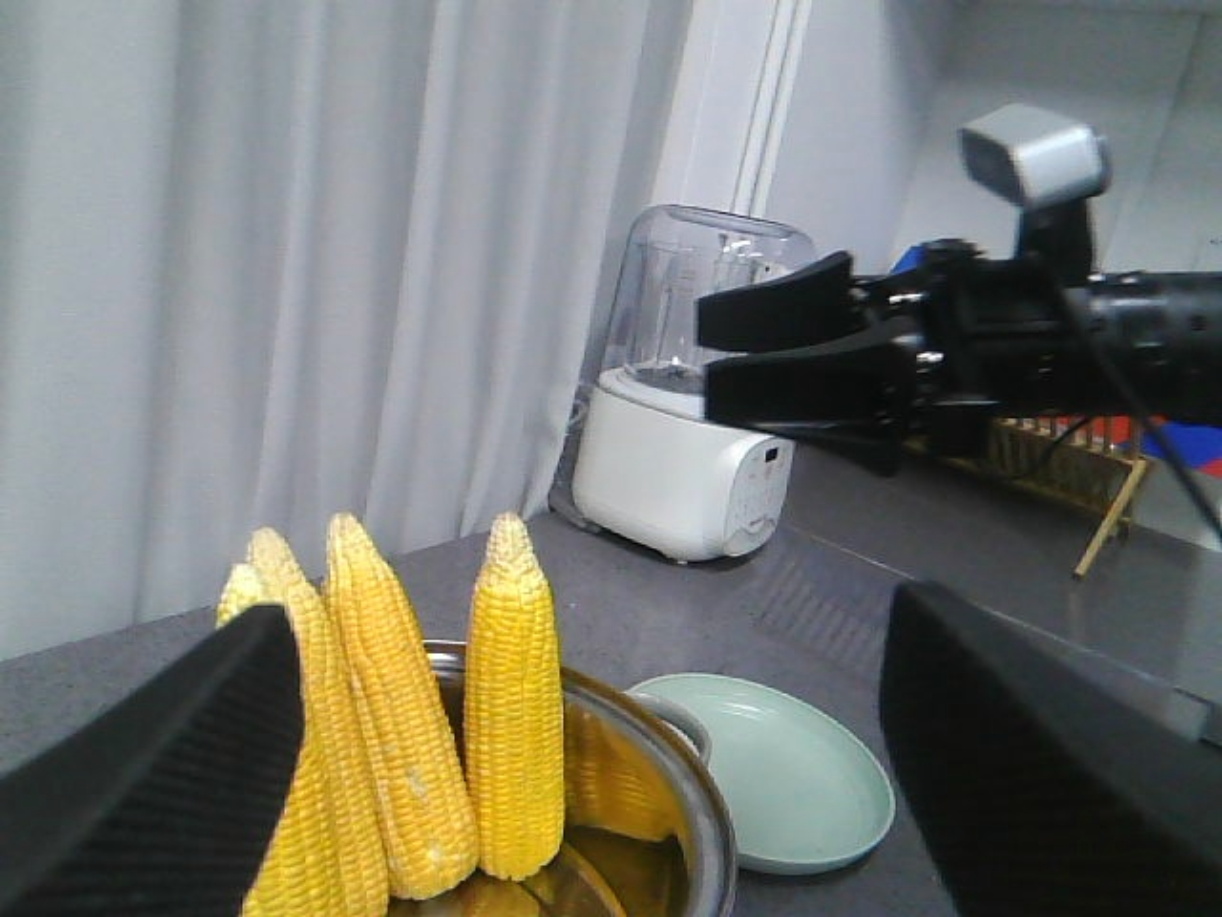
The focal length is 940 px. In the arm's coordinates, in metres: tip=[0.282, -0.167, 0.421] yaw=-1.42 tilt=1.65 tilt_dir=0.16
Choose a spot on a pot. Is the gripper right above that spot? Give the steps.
Pot: pixel (646, 851)
Where the gripper would land: below the image
Offset right in the image ~ 0.079 m
Offset up in the image ~ 0.268 m
Image right, in the arm's axes = (cos(yaw), sin(yaw)) = (cos(-1.42), sin(-1.42)) = (0.150, -0.989)
Image up, in the arm's axes = (-sin(yaw), cos(yaw)) = (0.989, 0.150)
Move = offset right * image right + offset up * image up = 0.079 * (0.150, -0.989) + 0.268 * (0.989, 0.150) = (0.277, -0.038) m
New position = tip + move = (0.282, -0.167) + (0.277, -0.038) = (0.559, -0.205) m
Length of the move = sqrt(0.277**2 + (-0.038)**2) = 0.280 m
Lined up (within 0.02 m)? 0.280 >= 0.02, so no
